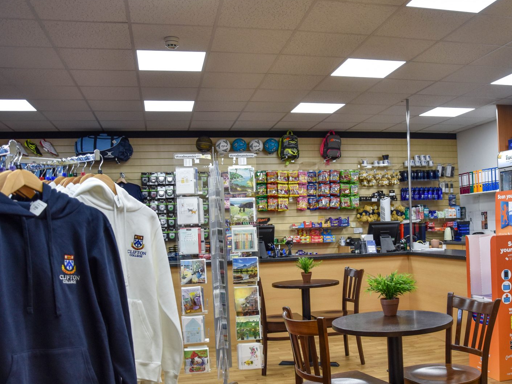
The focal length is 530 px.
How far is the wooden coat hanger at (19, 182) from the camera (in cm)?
152.3
